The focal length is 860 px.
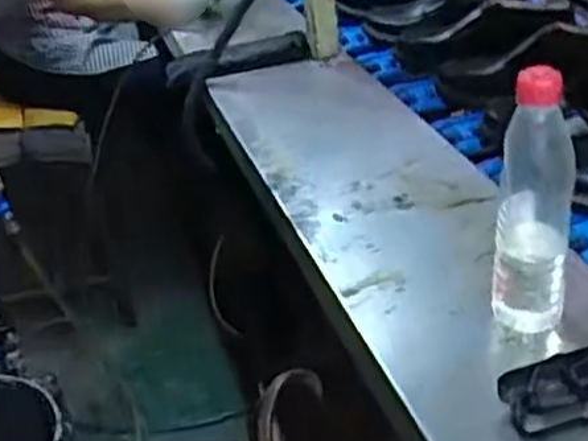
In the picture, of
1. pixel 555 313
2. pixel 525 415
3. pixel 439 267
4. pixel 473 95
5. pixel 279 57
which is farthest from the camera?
pixel 279 57

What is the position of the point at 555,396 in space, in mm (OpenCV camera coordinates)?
(200, 135, 658)

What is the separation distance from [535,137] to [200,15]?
1.238 metres

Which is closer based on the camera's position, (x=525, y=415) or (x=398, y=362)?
(x=525, y=415)

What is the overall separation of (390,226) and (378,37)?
76.3 centimetres

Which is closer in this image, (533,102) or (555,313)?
(533,102)

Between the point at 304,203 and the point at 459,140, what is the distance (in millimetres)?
314

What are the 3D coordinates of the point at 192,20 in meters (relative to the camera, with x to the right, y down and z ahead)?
(-0.215, -0.423, 1.820)

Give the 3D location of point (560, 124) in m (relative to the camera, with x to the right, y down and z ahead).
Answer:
(0.209, -0.075, 0.676)

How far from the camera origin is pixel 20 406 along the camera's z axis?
1.360 metres

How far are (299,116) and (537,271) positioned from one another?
547 millimetres

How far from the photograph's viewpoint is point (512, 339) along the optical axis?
29.46 inches

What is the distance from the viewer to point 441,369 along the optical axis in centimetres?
76.2

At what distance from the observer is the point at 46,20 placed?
1.734 meters

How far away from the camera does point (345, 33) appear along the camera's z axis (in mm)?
1613

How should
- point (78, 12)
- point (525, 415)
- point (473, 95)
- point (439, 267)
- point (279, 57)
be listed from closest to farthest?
1. point (525, 415)
2. point (439, 267)
3. point (473, 95)
4. point (279, 57)
5. point (78, 12)

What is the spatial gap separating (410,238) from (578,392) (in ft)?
0.887

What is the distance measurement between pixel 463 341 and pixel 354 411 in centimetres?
68.9

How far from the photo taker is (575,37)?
1.218m

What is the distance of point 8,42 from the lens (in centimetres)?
186.9

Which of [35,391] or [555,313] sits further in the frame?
[35,391]

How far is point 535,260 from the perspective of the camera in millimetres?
728

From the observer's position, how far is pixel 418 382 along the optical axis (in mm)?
759
